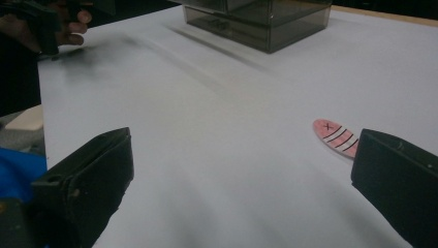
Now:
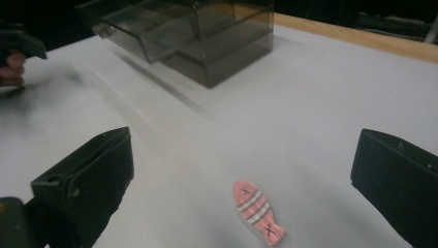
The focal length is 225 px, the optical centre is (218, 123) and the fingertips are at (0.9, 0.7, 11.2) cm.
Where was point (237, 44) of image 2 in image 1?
[299, 14]
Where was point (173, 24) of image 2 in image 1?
out of view
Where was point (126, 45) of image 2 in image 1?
[200, 3]
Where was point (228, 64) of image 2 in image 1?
[289, 32]
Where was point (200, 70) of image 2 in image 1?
[262, 35]
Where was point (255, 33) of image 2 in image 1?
[316, 6]
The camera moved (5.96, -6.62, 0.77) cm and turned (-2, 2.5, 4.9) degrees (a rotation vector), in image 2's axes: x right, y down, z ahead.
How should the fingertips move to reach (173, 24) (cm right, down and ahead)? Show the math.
Match in image 1: out of view, so can't triangulate
Depth ~ 23.2 cm
Right of the camera = (x - centre x) * depth / focal length = (173 - 218) * 23.2 / 225 = -4.6 cm
Down from the camera = (y - centre y) * depth / focal length = (24 - 123) * 23.2 / 225 = -10.2 cm
Offset = (right, down, depth) - fingertips = (-4.6, -10.2, 23.2) - (0.9, 0.7, 11.2) = (-5.5, -10.9, 12.0) cm
Between the fingers? no
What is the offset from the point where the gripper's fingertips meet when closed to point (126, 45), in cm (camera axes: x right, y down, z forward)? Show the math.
Match in image 1: (200, 3)
Lens distortion: small
Without the rotation = (200, 3) rotated by (2, -2.5, -4.9) degrees = (179, -6)
Parallax in x = 179 - 126 = 53 px
Pixels from centre = 179 - 218 = -39 px
Depth = (focal length * move right - pixels from centre * move ahead) / parallax = (225 * 5.96 - (-39) * 0.77) / 53 = (1341 - (-30.03)) / 53 = 1371.03 / 53 = 25.9 cm
Right of the camera = (x - centre x) * depth / focal length = (126 - 218) * 25.9 / 225 = -10.6 cm
Down from the camera = (y - centre y) * depth / focal length = (45 - 123) * 25.9 / 225 = -9.0 cm
Offset = (right, down, depth) - fingertips = (-10.6, -9.0, 25.9) - (0.9, 0.7, 11.2) = (-11.5, -9.7, 14.7) cm
Between the fingers? no
